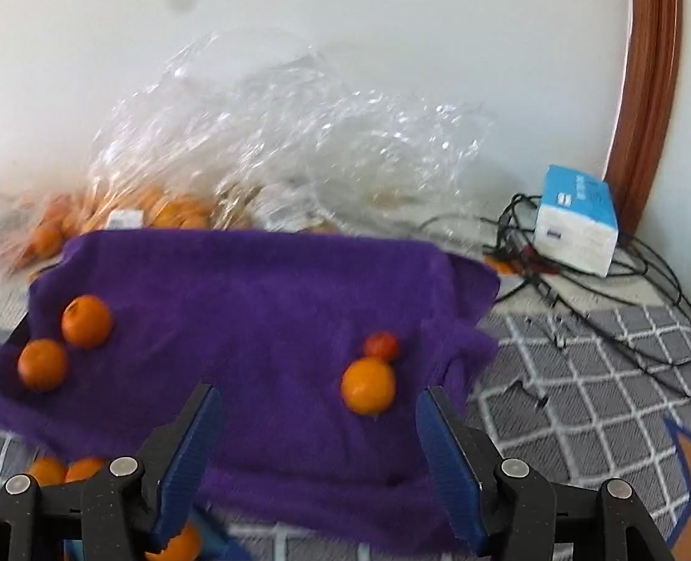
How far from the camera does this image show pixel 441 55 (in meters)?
0.364

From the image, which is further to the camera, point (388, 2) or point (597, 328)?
point (388, 2)

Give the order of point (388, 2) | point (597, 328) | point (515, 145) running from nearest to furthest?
point (597, 328) → point (388, 2) → point (515, 145)

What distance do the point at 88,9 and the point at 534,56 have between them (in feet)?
1.729

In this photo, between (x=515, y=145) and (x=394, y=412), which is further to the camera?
(x=515, y=145)

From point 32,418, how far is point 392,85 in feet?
1.466

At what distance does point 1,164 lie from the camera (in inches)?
14.58

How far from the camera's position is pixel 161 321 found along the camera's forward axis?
273 millimetres

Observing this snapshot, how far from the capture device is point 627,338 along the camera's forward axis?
0.882 feet

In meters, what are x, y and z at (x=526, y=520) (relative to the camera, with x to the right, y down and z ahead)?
(0.035, 0.044, 0.055)

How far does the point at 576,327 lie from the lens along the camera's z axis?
0.919ft

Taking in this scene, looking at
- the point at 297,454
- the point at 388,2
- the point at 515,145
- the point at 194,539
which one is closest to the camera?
the point at 194,539

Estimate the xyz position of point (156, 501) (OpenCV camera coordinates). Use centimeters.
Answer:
(-3.6, 4.3, 5.9)

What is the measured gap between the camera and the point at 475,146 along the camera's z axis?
1.182ft

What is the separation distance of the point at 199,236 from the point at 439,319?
0.212 meters

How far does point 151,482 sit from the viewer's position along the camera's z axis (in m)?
0.063

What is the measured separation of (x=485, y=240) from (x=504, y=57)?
0.225 m

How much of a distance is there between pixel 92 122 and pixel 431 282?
43.4 cm

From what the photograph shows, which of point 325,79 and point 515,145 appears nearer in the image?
point 325,79

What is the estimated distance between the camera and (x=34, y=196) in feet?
1.141

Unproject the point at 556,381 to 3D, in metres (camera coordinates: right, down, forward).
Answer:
(0.151, 0.070, 0.235)

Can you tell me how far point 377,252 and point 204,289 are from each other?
0.145 meters

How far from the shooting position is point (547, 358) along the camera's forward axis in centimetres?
25.2
